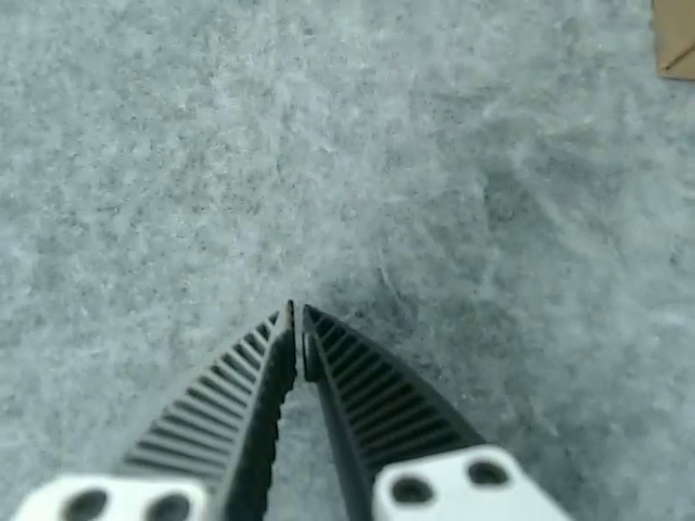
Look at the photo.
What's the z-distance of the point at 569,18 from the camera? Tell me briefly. In camera coordinates, the point at 569,18 has a depth of 16.5 cm.
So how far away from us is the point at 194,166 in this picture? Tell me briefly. Along the camera's viewing axis, the point at 194,166 is 15.5 cm out.
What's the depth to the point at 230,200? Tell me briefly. The point at 230,200 sits 15.3 cm from the camera.
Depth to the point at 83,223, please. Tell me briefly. The point at 83,223 has a depth from the camera of 15.3 cm.
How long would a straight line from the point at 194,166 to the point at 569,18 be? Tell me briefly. The point at 194,166 and the point at 569,18 sit about 13.3 cm from each other.
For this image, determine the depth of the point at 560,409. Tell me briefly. Relative to the camera, the point at 560,409 sits at a depth of 14.2 cm.
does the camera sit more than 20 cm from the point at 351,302 nope
